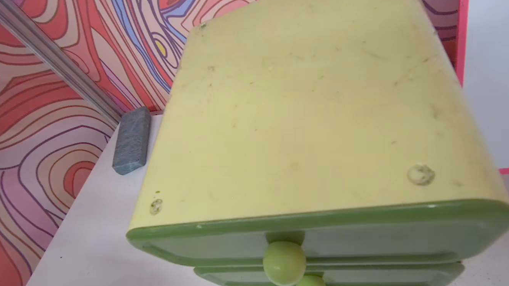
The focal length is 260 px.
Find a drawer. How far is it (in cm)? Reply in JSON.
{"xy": [314, 104], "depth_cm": 14.9}
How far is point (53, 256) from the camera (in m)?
0.529
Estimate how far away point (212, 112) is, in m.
0.183
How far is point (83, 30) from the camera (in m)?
0.541
